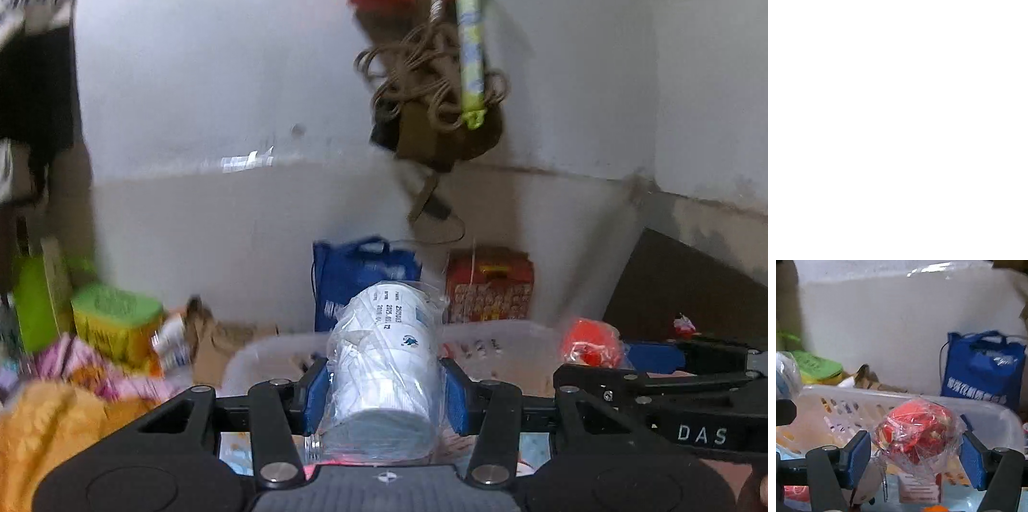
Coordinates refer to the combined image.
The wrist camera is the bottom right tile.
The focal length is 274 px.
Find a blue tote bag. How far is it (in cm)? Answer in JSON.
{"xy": [982, 369], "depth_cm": 77.5}
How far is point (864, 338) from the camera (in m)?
1.07
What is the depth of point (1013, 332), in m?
0.86
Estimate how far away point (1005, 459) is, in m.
0.09
